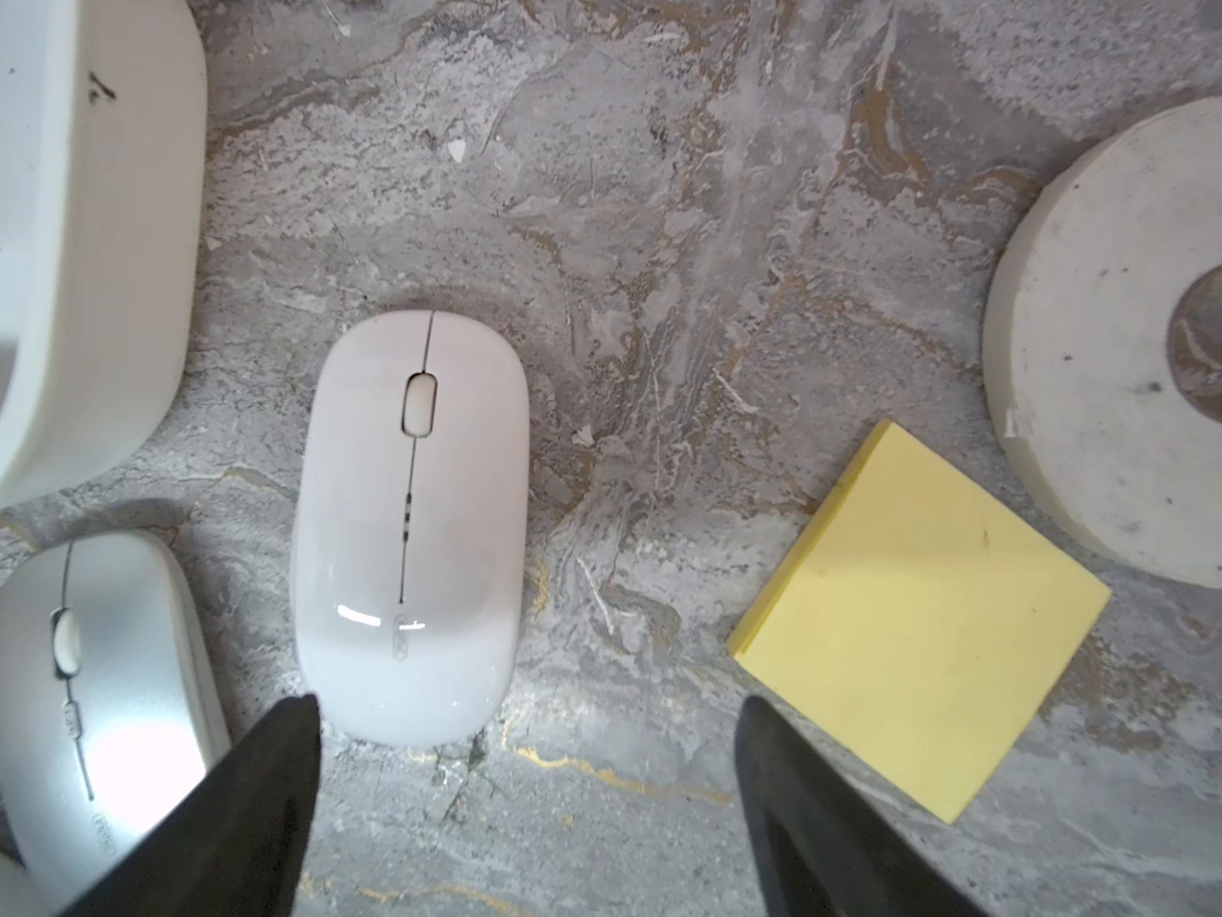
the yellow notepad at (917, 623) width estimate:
79 mm
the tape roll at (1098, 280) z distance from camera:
154 mm
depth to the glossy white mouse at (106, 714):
147 mm
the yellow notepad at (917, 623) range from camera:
158 mm
